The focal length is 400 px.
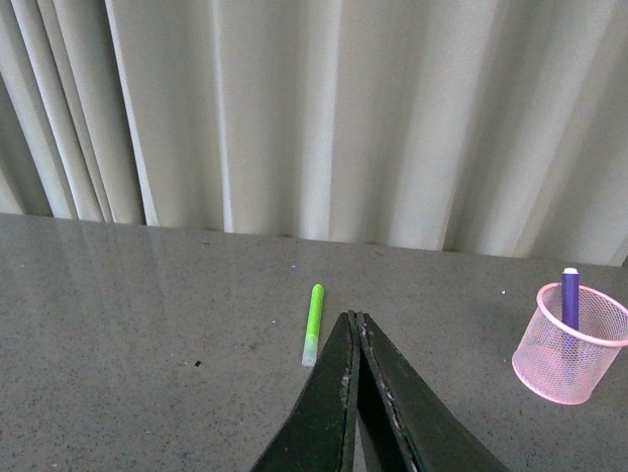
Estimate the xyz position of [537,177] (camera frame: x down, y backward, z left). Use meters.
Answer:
(-0.085, -0.583, -0.324)

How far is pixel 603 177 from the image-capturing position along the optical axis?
0.607m

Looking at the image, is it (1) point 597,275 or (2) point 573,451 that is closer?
(2) point 573,451

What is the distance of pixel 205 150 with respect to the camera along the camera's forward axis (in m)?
0.636

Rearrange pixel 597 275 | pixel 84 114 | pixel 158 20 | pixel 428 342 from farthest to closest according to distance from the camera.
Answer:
pixel 597 275 → pixel 84 114 → pixel 158 20 → pixel 428 342

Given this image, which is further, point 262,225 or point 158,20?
point 262,225

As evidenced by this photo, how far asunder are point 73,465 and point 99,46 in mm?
497

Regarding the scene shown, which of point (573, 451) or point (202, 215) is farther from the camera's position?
point (202, 215)

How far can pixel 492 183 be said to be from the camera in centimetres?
63.2

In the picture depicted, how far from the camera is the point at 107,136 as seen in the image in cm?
59.5

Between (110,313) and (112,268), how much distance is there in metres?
0.105

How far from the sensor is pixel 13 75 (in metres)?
0.560

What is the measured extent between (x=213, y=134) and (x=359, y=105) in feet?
0.729

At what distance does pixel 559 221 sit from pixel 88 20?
0.751 metres

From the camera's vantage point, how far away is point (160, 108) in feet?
1.893

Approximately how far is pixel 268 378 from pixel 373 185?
0.344 metres

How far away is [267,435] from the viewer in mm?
361

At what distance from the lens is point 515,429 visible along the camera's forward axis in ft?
1.260

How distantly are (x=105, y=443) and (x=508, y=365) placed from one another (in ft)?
1.380

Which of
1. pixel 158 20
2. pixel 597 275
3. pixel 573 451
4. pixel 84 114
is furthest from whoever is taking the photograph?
pixel 597 275

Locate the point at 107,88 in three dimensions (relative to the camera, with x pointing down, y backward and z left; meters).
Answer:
(-0.207, -0.565, 0.290)

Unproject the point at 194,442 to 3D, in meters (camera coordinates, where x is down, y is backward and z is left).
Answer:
(0.183, -0.352, 0.106)

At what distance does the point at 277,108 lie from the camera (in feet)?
1.910
